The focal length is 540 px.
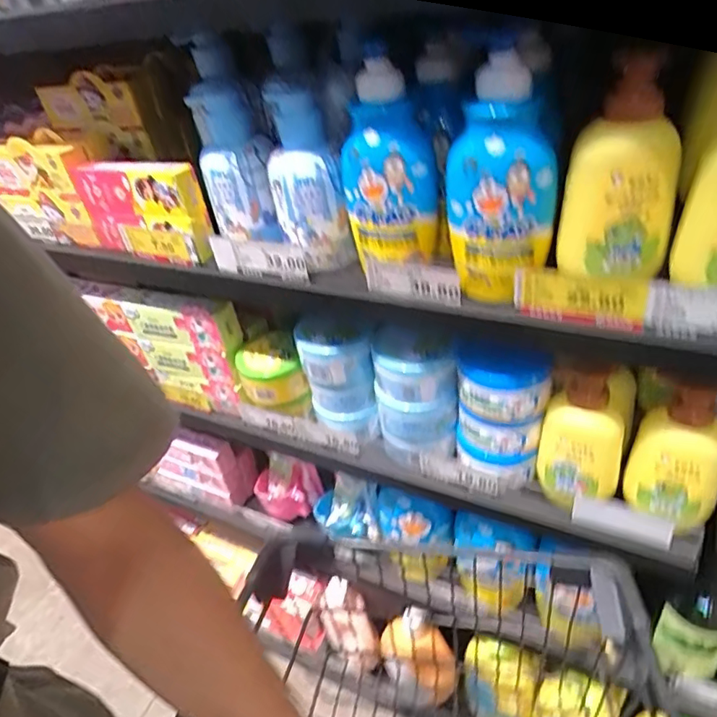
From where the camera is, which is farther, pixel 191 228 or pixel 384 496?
pixel 384 496

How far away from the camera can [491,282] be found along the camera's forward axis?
43.5 centimetres

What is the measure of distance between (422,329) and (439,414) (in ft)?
0.399

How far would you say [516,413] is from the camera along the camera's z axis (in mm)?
523

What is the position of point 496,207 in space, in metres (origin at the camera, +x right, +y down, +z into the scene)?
(0.102, -0.111, 0.401)

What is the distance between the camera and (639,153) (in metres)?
0.365

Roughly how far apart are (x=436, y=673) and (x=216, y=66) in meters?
0.848

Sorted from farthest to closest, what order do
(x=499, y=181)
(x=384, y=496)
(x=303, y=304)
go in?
(x=384, y=496) → (x=303, y=304) → (x=499, y=181)

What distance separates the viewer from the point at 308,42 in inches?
22.58

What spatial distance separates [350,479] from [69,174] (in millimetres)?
538

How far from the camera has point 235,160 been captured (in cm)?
52.4

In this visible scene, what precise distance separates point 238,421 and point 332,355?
0.237m

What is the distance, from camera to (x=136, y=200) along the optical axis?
0.582 metres

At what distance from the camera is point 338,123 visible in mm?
540

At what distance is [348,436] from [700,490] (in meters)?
0.366

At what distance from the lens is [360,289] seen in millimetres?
506

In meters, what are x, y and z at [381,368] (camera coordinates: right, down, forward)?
(0.024, 0.011, 0.574)

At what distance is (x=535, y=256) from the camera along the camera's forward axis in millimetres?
425

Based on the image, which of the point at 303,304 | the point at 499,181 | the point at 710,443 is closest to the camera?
the point at 499,181

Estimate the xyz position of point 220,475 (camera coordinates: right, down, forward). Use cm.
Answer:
(-23.2, 19.6, 91.0)

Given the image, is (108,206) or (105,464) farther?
(108,206)

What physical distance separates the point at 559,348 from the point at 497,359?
66mm
